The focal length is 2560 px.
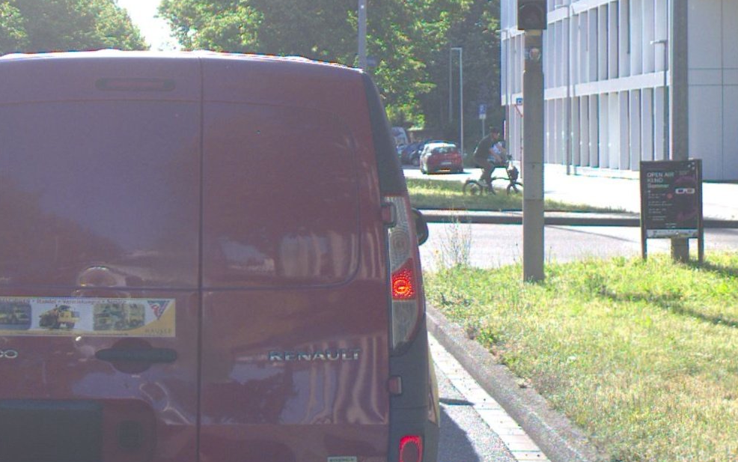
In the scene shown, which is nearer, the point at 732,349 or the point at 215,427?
the point at 215,427

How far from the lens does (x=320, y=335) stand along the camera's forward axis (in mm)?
7506

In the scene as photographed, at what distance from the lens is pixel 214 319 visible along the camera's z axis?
7468 millimetres

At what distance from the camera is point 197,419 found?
7446 mm

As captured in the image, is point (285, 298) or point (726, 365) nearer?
point (285, 298)

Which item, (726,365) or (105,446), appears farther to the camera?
(726,365)

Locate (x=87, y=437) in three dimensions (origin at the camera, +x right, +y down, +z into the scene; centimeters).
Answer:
(-83, 60, 749)

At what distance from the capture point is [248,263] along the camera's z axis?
7.46 meters

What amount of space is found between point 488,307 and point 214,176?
43.4 ft

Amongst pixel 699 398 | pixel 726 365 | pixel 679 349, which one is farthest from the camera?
pixel 679 349

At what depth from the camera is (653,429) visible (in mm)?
12111

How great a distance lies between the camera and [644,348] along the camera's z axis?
16540mm

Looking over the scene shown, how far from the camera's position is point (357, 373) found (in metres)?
7.54

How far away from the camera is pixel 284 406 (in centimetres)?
749

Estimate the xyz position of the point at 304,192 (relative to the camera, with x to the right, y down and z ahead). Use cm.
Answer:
(-19, -11, 750)

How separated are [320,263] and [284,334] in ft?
0.76

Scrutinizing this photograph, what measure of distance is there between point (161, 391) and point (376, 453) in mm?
656

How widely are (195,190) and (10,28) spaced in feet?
229

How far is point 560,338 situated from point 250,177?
388 inches

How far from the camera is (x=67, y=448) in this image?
7.58 metres

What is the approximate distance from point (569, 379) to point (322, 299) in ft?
24.3

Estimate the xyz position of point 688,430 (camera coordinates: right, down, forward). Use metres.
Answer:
(1.49, 0.92, 12.11)

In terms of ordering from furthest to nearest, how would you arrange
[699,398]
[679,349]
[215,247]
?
1. [679,349]
2. [699,398]
3. [215,247]
